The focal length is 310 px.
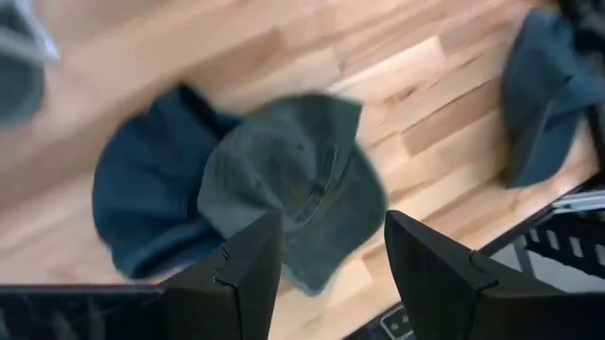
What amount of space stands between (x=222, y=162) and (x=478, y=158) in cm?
37.2

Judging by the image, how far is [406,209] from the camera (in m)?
0.432

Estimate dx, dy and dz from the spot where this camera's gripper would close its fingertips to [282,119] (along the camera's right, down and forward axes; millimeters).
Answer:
(-34, -76, 218)

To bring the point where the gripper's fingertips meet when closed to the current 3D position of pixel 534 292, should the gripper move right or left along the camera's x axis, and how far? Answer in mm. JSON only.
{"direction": "right", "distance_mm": 25}

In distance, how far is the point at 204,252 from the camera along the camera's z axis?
0.315 metres

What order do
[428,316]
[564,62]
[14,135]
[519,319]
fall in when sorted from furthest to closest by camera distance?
[564,62] → [14,135] → [428,316] → [519,319]

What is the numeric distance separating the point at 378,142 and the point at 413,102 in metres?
0.074

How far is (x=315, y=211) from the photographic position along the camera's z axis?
381mm

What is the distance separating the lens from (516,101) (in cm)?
44.8

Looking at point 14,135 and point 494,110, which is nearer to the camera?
point 14,135

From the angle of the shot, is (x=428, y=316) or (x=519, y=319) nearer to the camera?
(x=519, y=319)

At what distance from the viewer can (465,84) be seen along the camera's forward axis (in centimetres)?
43.1

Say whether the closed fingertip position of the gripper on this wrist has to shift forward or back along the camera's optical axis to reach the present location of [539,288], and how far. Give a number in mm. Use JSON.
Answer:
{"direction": "back", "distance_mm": 58}

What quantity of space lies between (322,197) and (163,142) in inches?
7.57

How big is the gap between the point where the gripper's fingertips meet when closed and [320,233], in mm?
286

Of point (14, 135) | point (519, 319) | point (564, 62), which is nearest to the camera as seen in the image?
point (519, 319)

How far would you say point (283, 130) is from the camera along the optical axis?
0.327 m

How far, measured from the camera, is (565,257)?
739 millimetres

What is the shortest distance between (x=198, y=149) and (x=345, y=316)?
303mm

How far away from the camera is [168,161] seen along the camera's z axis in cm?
31.6

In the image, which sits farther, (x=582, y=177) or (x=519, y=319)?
(x=582, y=177)

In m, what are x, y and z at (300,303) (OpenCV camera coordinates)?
(-0.006, 0.176, 0.409)

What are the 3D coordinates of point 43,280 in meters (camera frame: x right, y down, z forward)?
(-0.284, 0.117, 0.328)

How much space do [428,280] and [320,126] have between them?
0.981 feet

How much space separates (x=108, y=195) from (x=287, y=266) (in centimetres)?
19.8

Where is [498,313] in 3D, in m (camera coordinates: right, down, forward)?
(0.031, 0.023, 0.049)

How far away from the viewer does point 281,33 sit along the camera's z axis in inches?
14.06
